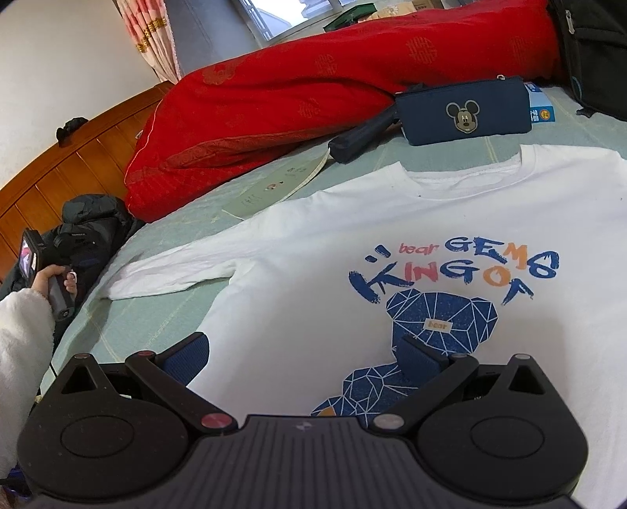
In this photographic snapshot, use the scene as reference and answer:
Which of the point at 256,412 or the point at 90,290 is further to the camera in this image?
the point at 90,290

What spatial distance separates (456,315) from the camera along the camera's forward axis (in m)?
0.149

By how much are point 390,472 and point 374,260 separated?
0.615 feet

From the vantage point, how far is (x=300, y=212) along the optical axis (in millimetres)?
340

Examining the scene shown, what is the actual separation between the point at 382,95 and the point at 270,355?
52.3 cm

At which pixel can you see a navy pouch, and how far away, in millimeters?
(466, 112), 307 millimeters

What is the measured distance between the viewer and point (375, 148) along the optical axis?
0.431 meters

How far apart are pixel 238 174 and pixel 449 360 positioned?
0.726 m

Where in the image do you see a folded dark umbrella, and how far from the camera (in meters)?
(365, 137), 0.412 meters

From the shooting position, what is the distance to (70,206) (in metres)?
0.772

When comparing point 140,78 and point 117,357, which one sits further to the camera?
point 140,78

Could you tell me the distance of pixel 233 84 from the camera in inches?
27.41

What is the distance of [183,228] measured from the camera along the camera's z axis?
584mm

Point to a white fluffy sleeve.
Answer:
[24,325]

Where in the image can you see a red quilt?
(274, 94)

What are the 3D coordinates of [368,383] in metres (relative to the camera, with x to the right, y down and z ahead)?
(0.035, 0.062, 0.147)

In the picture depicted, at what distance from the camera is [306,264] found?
25.6cm

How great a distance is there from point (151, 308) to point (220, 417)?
34.8cm

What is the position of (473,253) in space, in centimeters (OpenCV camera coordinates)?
(11.4, -1.0, 17.4)

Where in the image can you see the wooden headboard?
(59, 172)

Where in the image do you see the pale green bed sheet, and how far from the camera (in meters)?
(118,325), 0.370 meters

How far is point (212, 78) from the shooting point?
758 millimetres

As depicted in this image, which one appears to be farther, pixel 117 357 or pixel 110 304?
pixel 110 304
